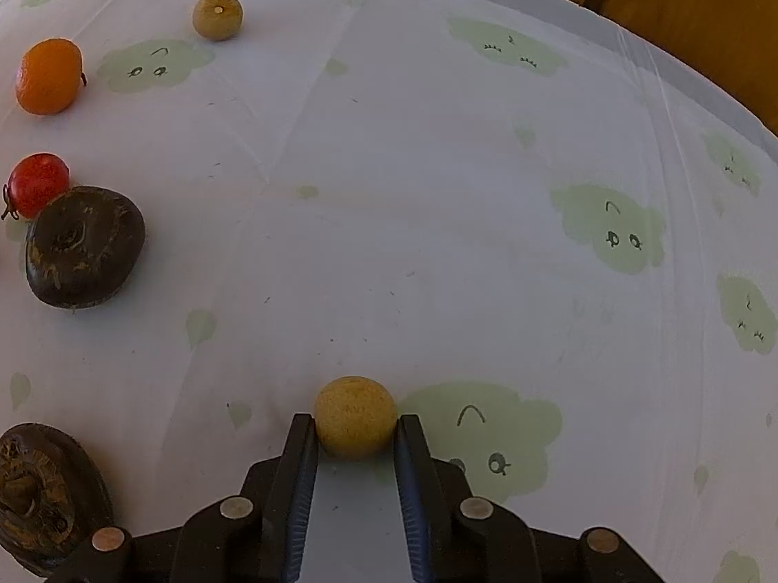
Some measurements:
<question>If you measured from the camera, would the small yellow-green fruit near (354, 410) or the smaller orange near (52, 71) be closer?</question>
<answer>small yellow-green fruit</answer>
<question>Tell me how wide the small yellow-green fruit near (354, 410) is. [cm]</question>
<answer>2.2</answer>
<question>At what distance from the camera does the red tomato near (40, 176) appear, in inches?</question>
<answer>4.9</answer>
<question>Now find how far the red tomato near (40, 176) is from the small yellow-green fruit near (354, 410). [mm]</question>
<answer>145</answer>
